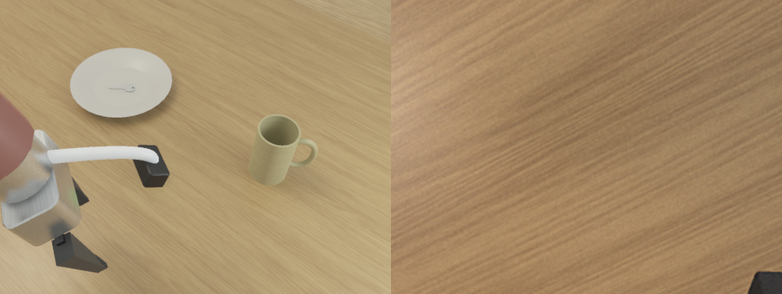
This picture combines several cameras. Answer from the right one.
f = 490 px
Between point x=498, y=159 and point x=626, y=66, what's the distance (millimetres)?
61 millimetres
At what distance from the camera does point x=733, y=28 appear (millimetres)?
176 millimetres
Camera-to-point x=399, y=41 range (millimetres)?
171 millimetres
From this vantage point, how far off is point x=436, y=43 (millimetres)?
172 millimetres
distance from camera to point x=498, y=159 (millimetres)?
191 millimetres
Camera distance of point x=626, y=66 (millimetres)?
179 millimetres
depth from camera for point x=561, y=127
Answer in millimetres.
187 millimetres
